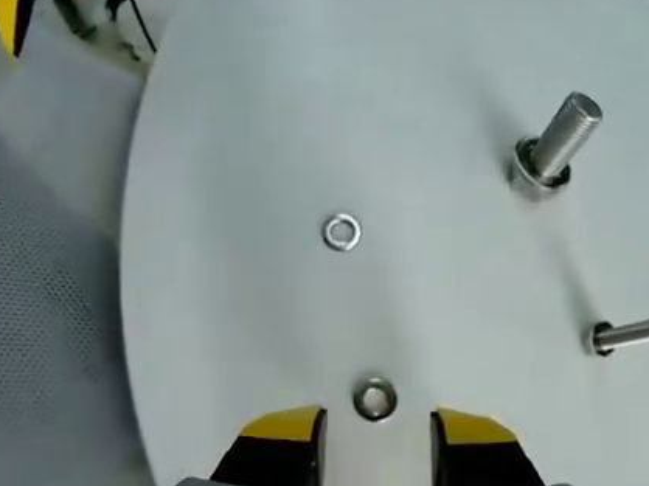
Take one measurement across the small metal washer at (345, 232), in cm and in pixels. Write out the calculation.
Real size ~ 1.8 cm
Edge pixels: (322, 232), (360, 232)
Apparent size = 360 - 322 = 38 px
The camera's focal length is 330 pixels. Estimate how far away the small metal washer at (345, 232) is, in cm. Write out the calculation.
Distance = focal length * real size / apparent size = 330 * 1.8 / 38 = 15.6 cm
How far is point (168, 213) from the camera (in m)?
0.161
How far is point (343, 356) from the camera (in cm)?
13.8
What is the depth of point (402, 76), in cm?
18.9
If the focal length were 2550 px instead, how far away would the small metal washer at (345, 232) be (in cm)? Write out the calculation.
Distance = focal length * real size / apparent size = 2550 * 1.8 / 38 = 120.8 cm
